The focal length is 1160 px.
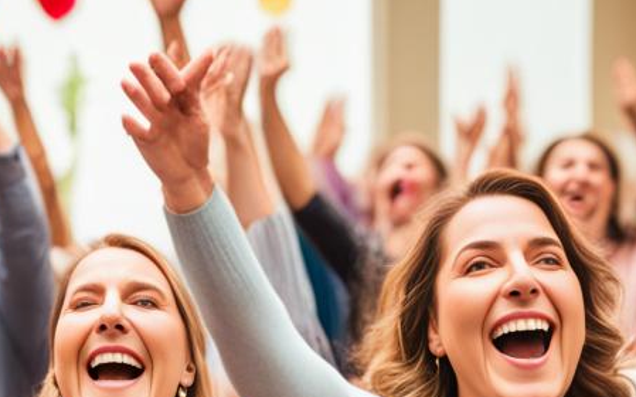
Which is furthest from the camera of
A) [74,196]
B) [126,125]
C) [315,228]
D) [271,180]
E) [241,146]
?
[74,196]

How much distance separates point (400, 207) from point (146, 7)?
250 cm

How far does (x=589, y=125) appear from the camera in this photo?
16.9 ft

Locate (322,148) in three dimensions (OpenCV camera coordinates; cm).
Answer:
(1, -15, 361)

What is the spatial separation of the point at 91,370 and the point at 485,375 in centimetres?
49

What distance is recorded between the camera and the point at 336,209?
2.34 metres

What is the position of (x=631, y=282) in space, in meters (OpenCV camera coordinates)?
(0.71, 0.19, 2.60)

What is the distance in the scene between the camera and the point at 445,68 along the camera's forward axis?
522 cm

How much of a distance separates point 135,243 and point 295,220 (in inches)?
36.2

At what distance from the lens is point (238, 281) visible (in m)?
1.10

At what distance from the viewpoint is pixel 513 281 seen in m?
1.23

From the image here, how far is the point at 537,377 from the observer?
46.8 inches

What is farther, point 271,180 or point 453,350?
point 271,180

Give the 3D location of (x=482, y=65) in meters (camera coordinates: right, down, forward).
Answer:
(0.74, -0.59, 5.23)

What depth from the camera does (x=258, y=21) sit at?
5.18 metres

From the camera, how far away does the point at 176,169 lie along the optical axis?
1.08 metres

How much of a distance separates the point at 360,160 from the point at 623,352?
3.94 meters

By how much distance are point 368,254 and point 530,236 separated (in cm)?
107

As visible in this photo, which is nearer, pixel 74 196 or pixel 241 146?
pixel 241 146

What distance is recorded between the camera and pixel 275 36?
230 cm

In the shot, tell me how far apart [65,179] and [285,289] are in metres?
2.92

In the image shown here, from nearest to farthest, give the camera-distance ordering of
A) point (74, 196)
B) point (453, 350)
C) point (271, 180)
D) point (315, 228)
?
point (453, 350) < point (315, 228) < point (271, 180) < point (74, 196)

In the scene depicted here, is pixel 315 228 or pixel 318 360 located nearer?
pixel 318 360
